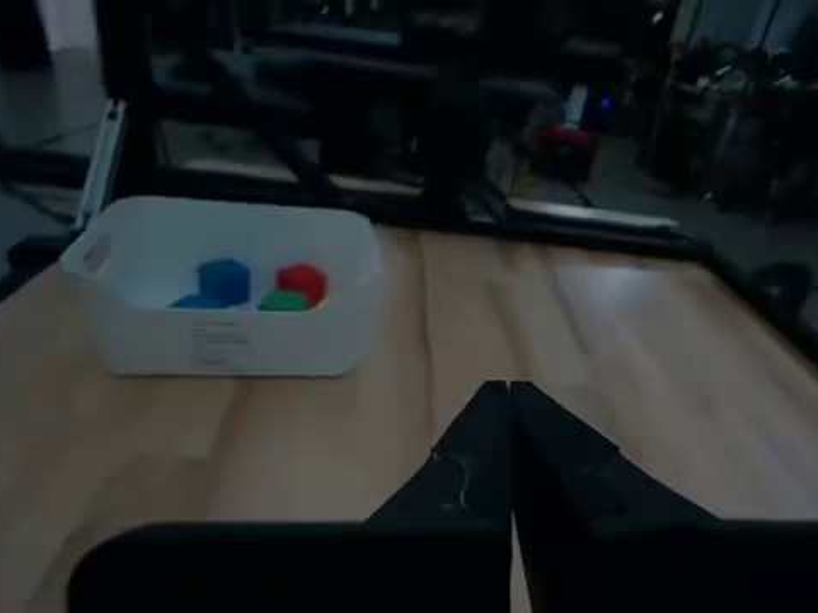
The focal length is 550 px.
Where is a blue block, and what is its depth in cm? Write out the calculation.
Location: (222, 273)
Edge pixels: (198, 283), (249, 283)
Size in the image = 249 - 198 = 51 px
Real size ≈ 4.0 cm
Distance = focal length · real size / size in the image = 550 · 4.0 / 51 = 43.1 cm
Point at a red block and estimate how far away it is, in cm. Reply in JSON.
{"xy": [302, 278], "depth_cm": 46.3}
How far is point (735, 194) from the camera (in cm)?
447.7
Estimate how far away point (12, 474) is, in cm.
29.0
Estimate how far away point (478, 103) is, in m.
0.64
